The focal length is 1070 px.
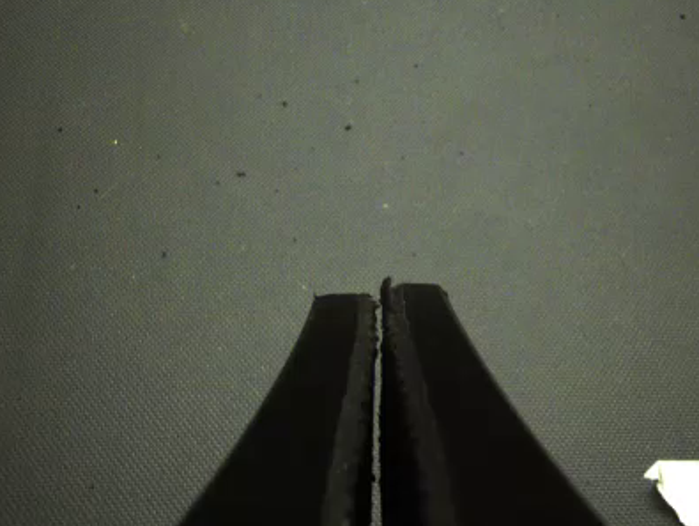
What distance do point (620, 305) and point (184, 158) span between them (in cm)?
11.4

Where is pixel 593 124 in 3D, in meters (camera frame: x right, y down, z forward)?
(0.065, -0.037, 0.283)

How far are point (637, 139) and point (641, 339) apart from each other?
0.06 metres

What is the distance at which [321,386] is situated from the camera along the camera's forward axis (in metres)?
0.09

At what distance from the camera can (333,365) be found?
0.319ft

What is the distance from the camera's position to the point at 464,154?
0.28 meters

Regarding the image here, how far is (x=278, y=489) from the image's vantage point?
0.08 meters

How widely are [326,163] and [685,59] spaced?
0.10 metres

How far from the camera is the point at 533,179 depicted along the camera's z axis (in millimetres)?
275

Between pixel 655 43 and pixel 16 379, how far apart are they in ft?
0.62

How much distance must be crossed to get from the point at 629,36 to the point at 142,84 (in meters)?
0.13

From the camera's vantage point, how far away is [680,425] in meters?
0.25

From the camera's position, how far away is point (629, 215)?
271mm

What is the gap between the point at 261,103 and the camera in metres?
0.28

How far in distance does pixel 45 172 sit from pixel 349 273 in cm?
8.0

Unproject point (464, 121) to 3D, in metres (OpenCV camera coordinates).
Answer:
(0.030, -0.037, 0.280)

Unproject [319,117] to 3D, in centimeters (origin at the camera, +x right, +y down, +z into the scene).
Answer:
(-0.8, -3.8, 27.9)

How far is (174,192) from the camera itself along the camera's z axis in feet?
0.88
